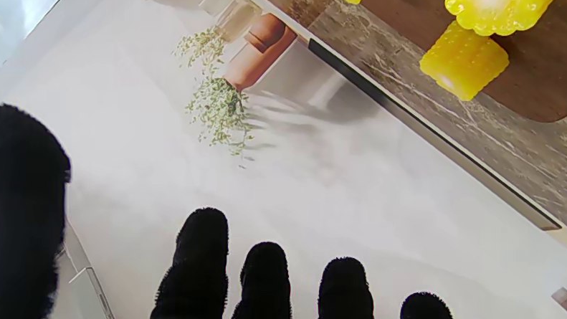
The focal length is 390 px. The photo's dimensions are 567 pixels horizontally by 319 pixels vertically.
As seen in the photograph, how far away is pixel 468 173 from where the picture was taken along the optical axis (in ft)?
2.034

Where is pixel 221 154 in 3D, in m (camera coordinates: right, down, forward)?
(-0.127, -0.010, 0.790)

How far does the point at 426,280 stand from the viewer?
59.3cm

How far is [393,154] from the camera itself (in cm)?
67.5

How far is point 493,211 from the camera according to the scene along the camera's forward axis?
597 millimetres

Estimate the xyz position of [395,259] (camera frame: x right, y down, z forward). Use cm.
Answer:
(17.0, 15.5, 61.6)

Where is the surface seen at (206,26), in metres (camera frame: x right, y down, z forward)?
(-0.184, -0.312, 0.936)

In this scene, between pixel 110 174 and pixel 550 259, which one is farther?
pixel 110 174

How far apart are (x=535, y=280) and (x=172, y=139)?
0.683 m

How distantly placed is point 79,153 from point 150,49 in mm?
314

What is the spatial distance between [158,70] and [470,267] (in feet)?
2.512

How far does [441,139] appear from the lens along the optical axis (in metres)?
0.587

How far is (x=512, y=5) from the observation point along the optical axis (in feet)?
0.614

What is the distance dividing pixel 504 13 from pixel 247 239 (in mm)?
579

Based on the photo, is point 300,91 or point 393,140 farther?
point 300,91

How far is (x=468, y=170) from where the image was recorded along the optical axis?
2.016 feet

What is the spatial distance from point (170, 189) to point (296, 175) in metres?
0.273

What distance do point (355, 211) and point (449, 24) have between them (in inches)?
15.85

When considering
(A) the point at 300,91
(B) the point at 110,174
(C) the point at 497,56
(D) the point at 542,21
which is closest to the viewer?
(D) the point at 542,21

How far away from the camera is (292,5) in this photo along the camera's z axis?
0.611m

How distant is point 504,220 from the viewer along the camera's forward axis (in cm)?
58.8

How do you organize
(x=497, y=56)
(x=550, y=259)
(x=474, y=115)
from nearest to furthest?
(x=497, y=56), (x=474, y=115), (x=550, y=259)
